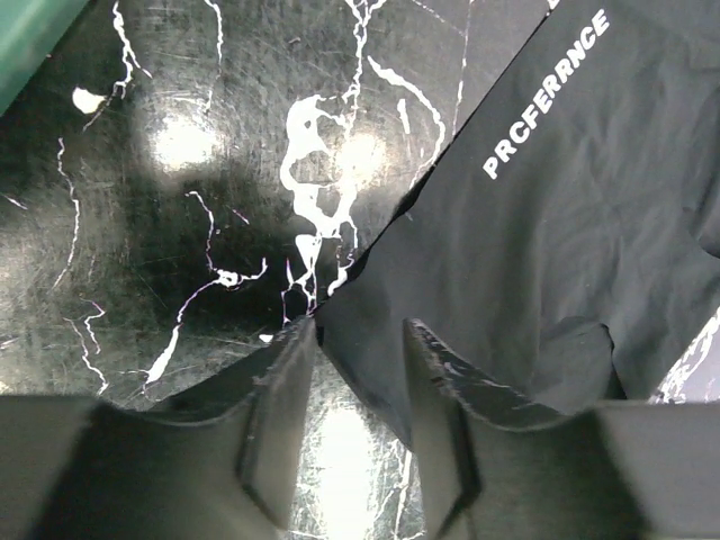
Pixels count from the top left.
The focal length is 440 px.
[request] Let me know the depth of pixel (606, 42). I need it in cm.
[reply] Its depth is about 18.0 cm.
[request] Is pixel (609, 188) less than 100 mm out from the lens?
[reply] no
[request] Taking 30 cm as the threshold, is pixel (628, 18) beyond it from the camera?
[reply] no
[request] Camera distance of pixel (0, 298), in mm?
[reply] Somewhere near 108 mm.
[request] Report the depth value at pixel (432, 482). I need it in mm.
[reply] It's 100 mm away.
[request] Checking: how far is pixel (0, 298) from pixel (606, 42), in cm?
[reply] Best guess: 22.9 cm.
